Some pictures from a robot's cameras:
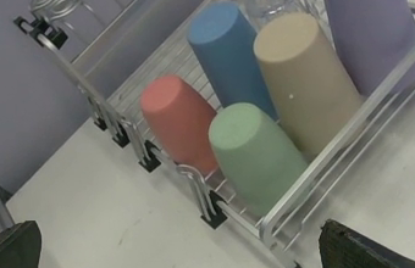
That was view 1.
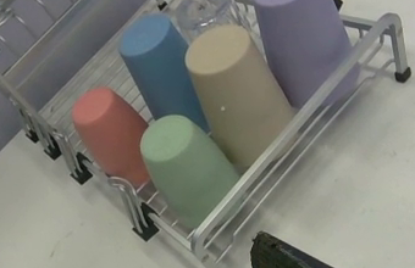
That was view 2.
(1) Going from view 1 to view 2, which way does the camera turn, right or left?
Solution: right
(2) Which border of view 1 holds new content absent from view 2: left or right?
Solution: left
